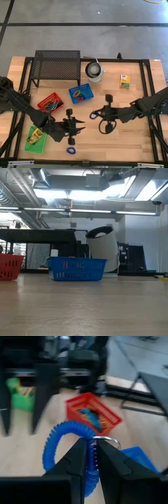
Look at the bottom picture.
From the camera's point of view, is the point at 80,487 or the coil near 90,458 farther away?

The farther one is the coil near 90,458.

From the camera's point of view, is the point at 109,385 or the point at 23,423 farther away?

The farther one is the point at 109,385.

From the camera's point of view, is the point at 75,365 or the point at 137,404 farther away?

The farther one is the point at 137,404.

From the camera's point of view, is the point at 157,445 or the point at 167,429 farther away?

The farther one is the point at 167,429.

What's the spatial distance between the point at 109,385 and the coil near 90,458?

The distance is about 0.607 meters.

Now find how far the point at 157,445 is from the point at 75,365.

It comes to 0.431 meters.

